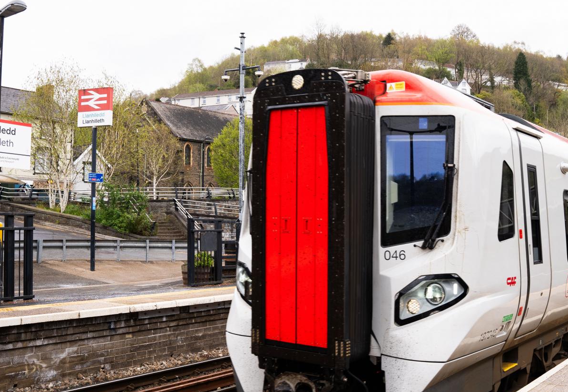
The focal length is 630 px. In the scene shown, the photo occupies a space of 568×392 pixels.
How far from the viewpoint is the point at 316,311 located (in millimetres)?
4532

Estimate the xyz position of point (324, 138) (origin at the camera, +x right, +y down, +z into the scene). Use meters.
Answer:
(0.30, -0.42, 4.56)

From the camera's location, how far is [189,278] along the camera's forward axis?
16316mm

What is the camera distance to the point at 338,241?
4.43 m

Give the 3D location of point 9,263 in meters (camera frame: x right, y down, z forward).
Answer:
(-5.34, 1.32, 12.86)

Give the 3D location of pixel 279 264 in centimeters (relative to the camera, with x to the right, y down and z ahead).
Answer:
(-3, 52, 477)

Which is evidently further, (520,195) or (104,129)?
(104,129)

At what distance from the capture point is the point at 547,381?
6.00m

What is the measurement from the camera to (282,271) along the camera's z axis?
15.6 ft

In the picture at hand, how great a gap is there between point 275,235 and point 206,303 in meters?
6.97

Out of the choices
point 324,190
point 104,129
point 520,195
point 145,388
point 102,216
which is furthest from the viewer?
point 104,129

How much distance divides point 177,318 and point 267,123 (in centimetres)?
694

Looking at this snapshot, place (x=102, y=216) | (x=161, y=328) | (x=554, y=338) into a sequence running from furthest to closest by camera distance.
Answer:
1. (x=102, y=216)
2. (x=161, y=328)
3. (x=554, y=338)

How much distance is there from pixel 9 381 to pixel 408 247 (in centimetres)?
652

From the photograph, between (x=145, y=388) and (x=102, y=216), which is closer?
(x=145, y=388)

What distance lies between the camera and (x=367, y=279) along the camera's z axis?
4669 millimetres

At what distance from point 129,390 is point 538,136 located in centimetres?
617

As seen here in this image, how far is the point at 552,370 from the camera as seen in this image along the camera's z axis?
250 inches

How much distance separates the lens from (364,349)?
4619mm

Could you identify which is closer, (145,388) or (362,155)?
(362,155)

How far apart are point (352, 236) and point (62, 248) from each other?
67.6ft

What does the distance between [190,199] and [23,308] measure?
35.9 metres

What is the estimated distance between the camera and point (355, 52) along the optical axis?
203 ft
